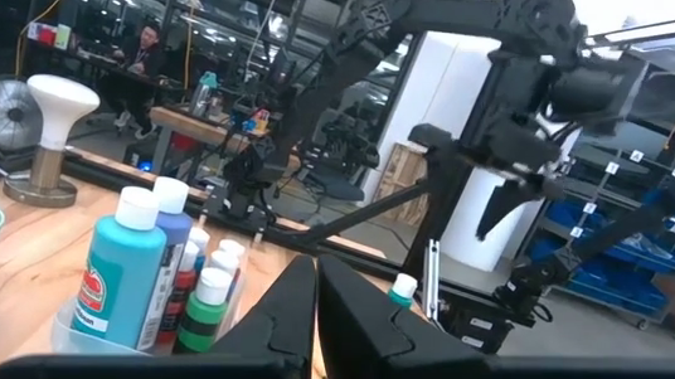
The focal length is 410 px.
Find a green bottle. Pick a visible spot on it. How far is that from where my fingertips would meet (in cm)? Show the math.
Where the fingertips would meet: at (321, 271), depth ≈ 11.0 cm
Green bottle: at (207, 307), depth ≈ 36.0 cm
Ahead = object depth - fingertip depth = 36.0 - 11.0 = 25.0 cm
Right of the fingertips ≈ -7.8 cm
Down from the fingertips ≈ 7.6 cm
Total distance = √(ahead² + right² + down²) = √(25.0² + (-7.8)² + 7.6²) = 27.3 cm
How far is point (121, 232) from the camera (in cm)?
27.5
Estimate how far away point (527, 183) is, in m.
0.469
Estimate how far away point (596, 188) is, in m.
3.621
